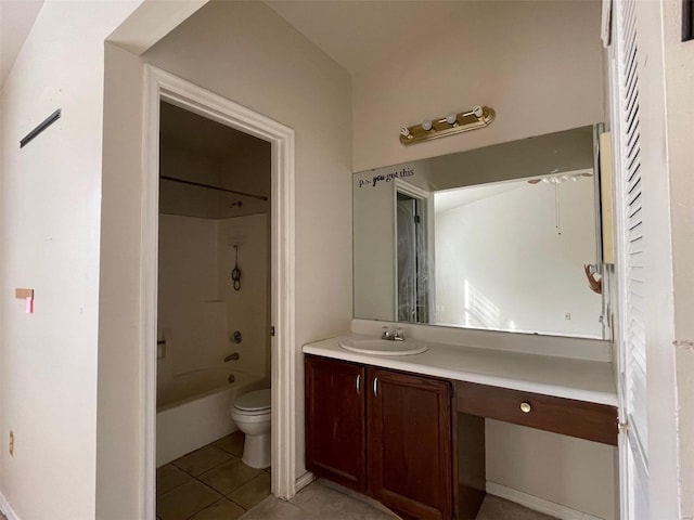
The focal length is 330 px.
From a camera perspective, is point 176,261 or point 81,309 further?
point 176,261

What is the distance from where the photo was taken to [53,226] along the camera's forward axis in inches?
60.2

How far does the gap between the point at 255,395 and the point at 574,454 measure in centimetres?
203

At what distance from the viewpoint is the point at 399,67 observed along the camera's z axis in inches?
92.5

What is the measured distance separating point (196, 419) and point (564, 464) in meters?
2.41

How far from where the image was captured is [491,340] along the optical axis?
1932 mm

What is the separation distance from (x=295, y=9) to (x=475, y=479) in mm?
2810

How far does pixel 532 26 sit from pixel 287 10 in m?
1.39

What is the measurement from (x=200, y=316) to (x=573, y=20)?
3.75 meters

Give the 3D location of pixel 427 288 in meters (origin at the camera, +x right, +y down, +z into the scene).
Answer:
(0.53, 0.19, 2.22)

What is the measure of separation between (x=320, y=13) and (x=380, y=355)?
79.2 inches

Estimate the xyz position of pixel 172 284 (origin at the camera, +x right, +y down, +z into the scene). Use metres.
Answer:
(-1.74, 0.24, 3.35)

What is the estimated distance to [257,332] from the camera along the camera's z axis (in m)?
3.34

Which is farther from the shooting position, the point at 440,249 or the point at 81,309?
the point at 440,249

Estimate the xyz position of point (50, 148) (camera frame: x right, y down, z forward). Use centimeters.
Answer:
(-138, -52, 156)

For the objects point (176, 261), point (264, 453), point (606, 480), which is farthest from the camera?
point (176, 261)

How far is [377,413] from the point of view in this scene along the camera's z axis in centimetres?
174

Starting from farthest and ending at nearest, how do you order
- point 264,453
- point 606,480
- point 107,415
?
point 264,453 → point 606,480 → point 107,415

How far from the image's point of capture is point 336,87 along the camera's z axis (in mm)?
2453

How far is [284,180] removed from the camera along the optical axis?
2.00m

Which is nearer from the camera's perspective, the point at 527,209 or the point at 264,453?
the point at 527,209

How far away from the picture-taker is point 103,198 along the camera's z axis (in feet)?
3.93

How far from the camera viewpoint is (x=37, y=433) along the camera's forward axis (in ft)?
5.29
